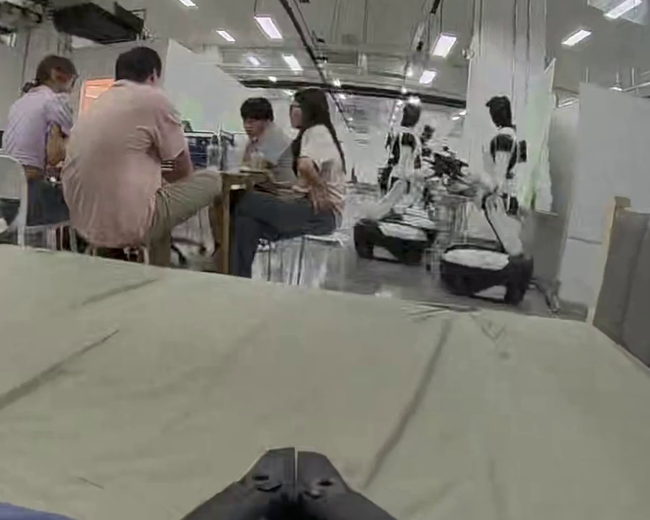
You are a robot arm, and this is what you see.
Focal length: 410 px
Prompt: depth of the point at <274, 185>
I need it in m. Just the number.
Response: 2.13

Prompt: Of the point at <329, 325> and the point at <209, 115>, which one is farther from the camera?
Response: point at <209, 115>

Prompt: In three-dimensional space, how far apart are the point at <209, 115> and the point at <202, 64> (m)? Just the number.
Response: 1.00

Prompt: is the point at <538, 164> nearer to camera compared to the point at <202, 64>
Response: Yep.

Prompt: Which one is farther, camera-wise: the point at <5, 187> or the point at <426, 298>?
Response: point at <426, 298>

